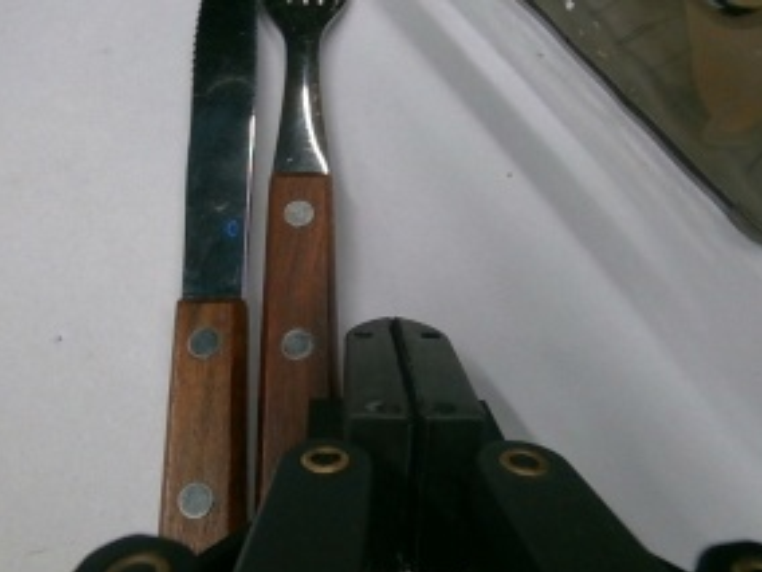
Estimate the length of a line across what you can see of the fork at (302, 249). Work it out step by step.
Real size ≈ 1.2 cm
Edges: (268, 249), (332, 250)
Apparent size = √((332 - 268)² + (250 - 249)²) = 64 px
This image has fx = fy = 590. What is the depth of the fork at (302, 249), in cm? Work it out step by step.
Distance from the camera = focal length · real size / apparent size = 590 · 1.2 / 64 = 11.1 cm
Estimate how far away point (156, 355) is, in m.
0.114
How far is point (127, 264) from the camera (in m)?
0.121
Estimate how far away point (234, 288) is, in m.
0.112
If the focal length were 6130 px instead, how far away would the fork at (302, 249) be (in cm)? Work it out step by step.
Distance from the camera = focal length · real size / apparent size = 6130 · 1.2 / 64 = 114.9 cm
